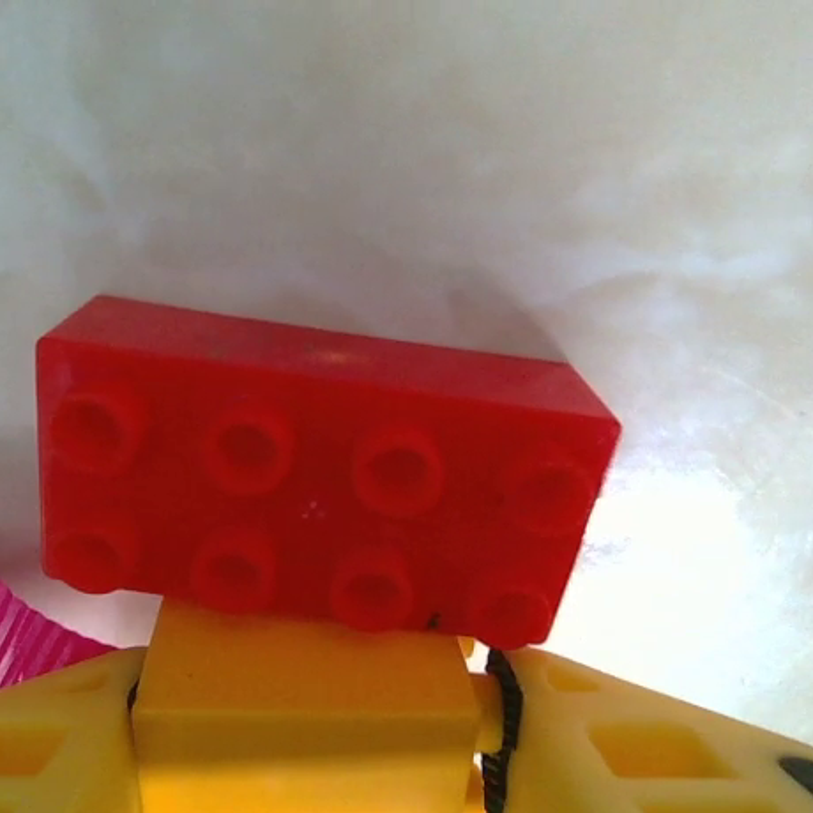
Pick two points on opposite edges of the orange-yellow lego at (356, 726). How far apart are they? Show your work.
Real size: about 3.8 cm
Edge pixels: (133, 726), (483, 726)
Apparent size = 483 - 133 = 350 px
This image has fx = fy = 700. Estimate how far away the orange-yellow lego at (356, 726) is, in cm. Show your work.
Distance = focal length * real size / apparent size = 700 * 3.8 / 350 = 7.6 cm
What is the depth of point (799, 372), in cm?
9.1
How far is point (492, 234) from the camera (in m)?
0.085
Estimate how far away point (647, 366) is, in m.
0.091
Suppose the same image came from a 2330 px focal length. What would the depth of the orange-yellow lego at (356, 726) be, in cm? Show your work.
Distance = focal length * real size / apparent size = 2330 * 3.8 / 350 = 25.3 cm
